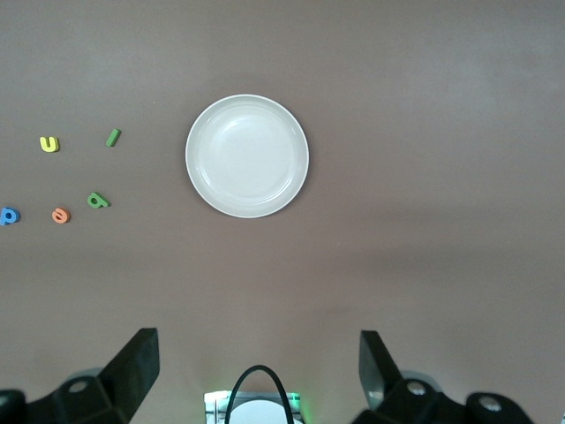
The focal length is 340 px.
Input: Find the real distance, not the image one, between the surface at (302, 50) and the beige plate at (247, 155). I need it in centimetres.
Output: 18.7cm
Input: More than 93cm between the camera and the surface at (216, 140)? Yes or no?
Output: no
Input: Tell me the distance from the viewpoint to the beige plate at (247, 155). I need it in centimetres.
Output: 57.2cm
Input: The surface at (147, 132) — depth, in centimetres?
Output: 56.3cm
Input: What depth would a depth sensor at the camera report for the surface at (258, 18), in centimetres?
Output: 52.2cm
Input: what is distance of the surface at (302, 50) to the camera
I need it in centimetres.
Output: 53.5cm
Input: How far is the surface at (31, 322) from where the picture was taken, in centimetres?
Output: 64.9cm
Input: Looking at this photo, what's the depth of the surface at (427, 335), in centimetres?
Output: 66.8cm
